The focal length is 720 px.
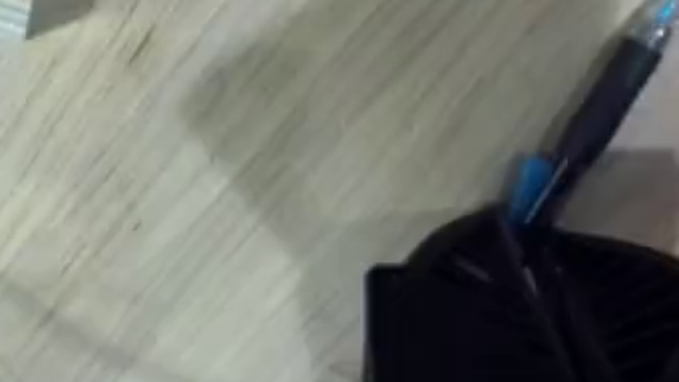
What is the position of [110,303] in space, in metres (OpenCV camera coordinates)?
(-0.067, 0.033, 0.214)

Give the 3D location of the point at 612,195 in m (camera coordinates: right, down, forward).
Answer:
(0.077, 0.001, 0.203)

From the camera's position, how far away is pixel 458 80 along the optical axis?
7.61 inches

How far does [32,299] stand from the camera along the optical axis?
0.214m

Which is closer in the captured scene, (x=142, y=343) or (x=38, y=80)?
(x=38, y=80)

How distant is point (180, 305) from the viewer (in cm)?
21.5

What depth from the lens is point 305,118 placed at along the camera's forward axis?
0.197 meters

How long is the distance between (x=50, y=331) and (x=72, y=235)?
0.105 feet

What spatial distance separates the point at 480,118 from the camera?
19.6 centimetres

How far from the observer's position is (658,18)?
0.188 m

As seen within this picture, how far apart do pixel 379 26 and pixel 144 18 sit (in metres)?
0.061

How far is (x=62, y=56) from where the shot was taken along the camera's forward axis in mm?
192

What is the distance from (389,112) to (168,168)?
0.063 m

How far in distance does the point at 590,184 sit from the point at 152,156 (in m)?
0.122

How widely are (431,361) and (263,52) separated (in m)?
0.096

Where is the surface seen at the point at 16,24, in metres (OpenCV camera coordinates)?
(-0.065, -0.033, 0.148)

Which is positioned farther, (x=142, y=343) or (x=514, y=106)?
(x=142, y=343)

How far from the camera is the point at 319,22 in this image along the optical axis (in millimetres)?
189

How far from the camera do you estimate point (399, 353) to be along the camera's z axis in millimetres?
137

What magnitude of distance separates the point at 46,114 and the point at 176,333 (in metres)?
0.073
